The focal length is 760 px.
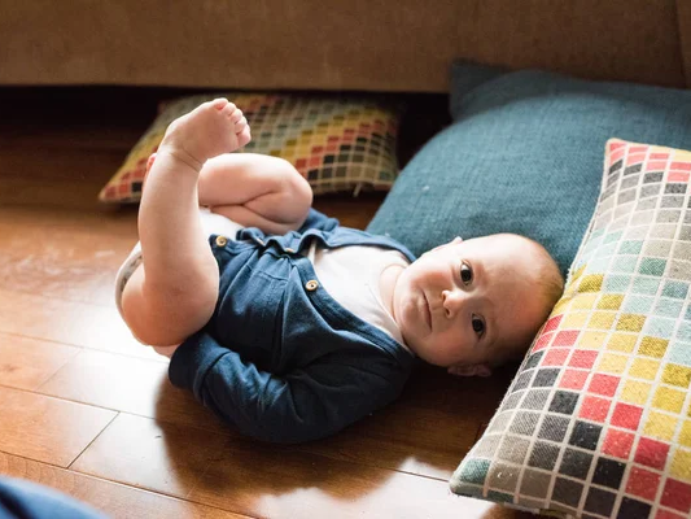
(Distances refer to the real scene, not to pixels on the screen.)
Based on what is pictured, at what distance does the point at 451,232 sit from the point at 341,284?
222 millimetres

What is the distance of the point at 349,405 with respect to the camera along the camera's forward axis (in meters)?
1.03

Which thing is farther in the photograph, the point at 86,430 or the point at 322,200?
the point at 322,200

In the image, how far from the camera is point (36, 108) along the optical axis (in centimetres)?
211

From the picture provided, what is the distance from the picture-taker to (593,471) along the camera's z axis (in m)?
0.79

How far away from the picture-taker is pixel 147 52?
5.70 feet

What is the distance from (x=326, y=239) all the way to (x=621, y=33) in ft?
2.40

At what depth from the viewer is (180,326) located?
3.45 feet

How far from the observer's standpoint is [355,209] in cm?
158

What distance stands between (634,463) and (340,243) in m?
0.57

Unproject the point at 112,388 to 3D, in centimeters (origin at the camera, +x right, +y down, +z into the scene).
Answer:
(-37, 20, 118)

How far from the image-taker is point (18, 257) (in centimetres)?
151

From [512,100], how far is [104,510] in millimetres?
1001

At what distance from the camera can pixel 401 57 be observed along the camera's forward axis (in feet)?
5.25

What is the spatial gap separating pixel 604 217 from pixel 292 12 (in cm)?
85

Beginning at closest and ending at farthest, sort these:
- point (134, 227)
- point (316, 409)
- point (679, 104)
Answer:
point (316, 409)
point (679, 104)
point (134, 227)

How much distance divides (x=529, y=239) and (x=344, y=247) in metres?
0.29

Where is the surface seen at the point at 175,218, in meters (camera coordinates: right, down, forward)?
(-0.23, -0.05, 1.00)

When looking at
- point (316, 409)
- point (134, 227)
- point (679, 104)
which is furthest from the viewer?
point (134, 227)

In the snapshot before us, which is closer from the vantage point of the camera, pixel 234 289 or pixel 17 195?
pixel 234 289

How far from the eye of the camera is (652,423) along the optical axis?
0.80m

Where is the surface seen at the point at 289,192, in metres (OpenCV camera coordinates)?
(-0.09, -0.11, 1.23)
